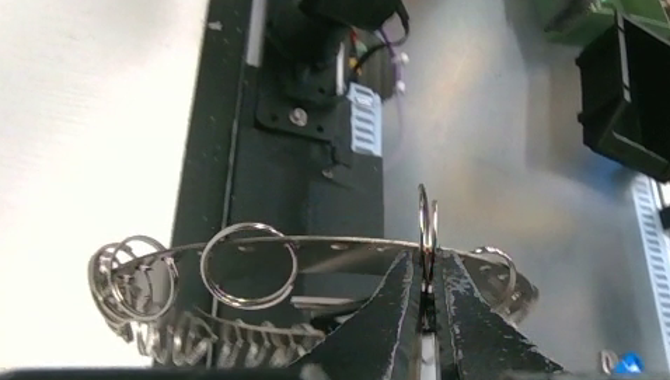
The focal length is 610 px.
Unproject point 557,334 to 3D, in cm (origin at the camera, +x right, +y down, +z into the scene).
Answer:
(21.0, 13.7, 55.1)

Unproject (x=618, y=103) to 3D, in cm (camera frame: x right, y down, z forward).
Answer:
(31.1, -9.6, 62.6)

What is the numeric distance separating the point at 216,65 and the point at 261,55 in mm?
41

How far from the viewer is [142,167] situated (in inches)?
18.35

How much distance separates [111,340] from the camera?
411 millimetres

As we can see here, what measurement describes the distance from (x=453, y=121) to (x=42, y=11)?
14.24 inches

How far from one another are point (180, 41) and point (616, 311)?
1.602 feet

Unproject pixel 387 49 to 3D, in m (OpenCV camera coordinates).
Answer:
(0.054, -0.140, 0.608)

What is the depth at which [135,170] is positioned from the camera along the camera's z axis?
0.463 metres

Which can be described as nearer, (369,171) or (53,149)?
(53,149)

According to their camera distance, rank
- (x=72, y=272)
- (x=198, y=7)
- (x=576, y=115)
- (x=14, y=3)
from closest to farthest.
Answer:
(x=72, y=272)
(x=14, y=3)
(x=198, y=7)
(x=576, y=115)

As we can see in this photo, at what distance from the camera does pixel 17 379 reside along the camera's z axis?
1.48 inches

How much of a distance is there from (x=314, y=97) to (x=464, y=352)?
1.556 ft

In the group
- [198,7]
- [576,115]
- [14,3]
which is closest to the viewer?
[14,3]

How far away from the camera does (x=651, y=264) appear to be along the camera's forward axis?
2.119 ft

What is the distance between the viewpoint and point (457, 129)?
611 millimetres

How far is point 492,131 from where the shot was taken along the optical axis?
631mm

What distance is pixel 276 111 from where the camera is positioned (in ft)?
1.726

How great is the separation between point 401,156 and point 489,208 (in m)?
0.104

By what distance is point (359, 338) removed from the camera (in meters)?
0.091

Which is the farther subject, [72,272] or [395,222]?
[395,222]

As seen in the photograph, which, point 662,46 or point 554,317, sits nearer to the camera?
point 554,317

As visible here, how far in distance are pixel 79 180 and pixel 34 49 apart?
0.106 m
